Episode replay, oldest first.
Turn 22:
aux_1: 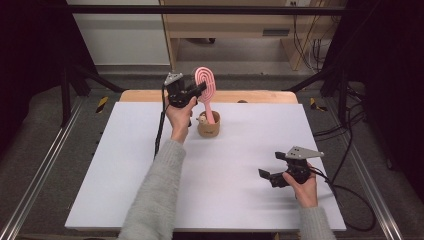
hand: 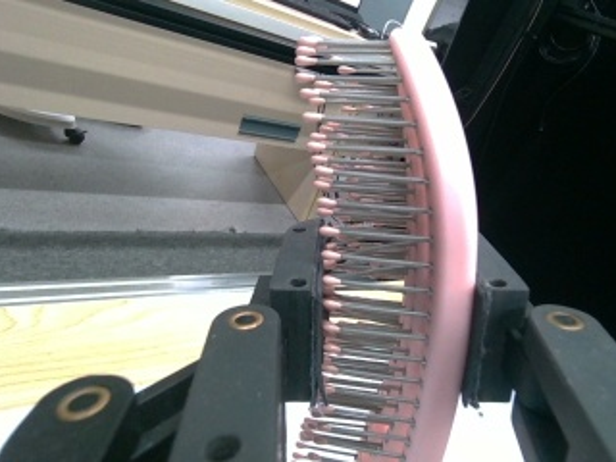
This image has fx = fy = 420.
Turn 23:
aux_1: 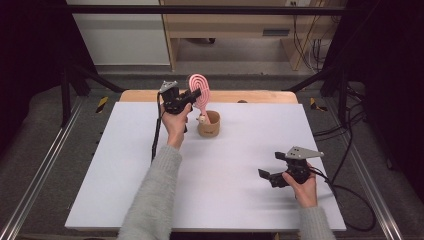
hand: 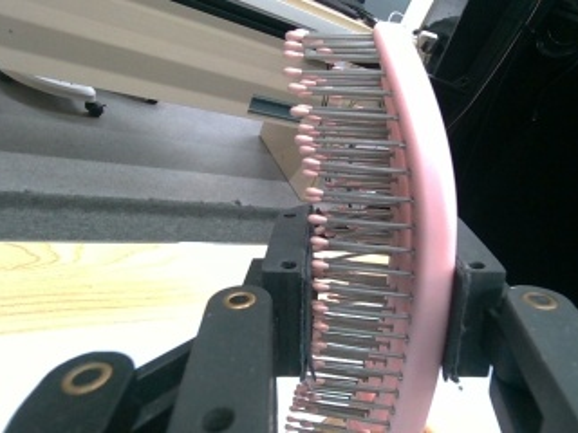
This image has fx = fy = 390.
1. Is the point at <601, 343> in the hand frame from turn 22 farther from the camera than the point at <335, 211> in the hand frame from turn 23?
No
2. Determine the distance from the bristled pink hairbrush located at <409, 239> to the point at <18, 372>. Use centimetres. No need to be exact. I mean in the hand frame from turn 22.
28
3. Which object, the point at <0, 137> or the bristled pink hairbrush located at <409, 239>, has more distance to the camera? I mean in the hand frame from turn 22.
point at <0, 137>
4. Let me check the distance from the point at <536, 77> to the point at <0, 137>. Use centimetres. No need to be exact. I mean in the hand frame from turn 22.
179
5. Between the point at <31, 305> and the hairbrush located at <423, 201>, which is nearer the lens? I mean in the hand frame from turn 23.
hairbrush located at <423, 201>
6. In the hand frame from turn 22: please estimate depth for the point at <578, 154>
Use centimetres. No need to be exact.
114
